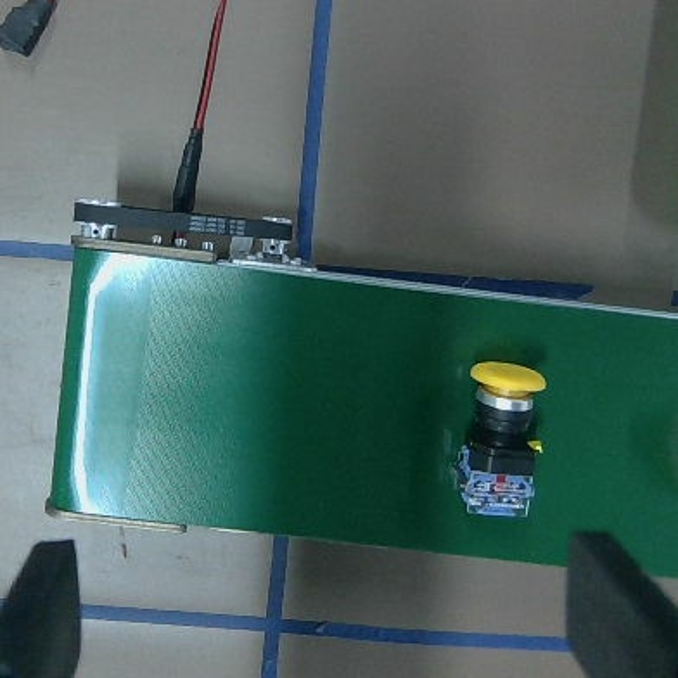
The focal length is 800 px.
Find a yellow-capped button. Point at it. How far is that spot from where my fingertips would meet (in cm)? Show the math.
Where the fingertips would meet: pixel (316, 553), depth ≈ 16.0 cm
Yellow-capped button: pixel (504, 379), depth ≈ 42.9 cm
Forward = object depth − fingertip depth = 42.9 − 16.0 = 26.9 cm
Right of the fingertips ≈ 12.1 cm
Down from the fingertips ≈ 0.3 cm
Total distance = √(forward² + right² + down²) = √(26.9² + 12.1² + 0.3²) = 29.5 cm
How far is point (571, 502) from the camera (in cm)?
45.0
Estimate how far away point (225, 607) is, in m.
0.54
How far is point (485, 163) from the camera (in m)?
0.51
